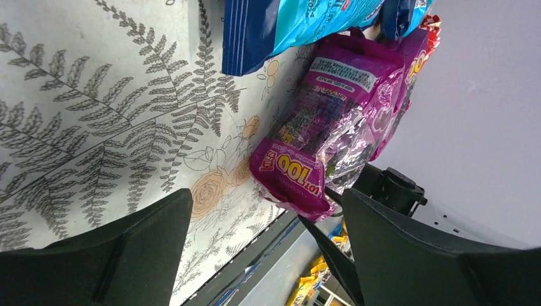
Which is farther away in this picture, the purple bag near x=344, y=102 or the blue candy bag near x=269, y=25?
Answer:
the purple bag
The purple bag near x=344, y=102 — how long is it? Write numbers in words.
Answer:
one hundred forty-three millimetres
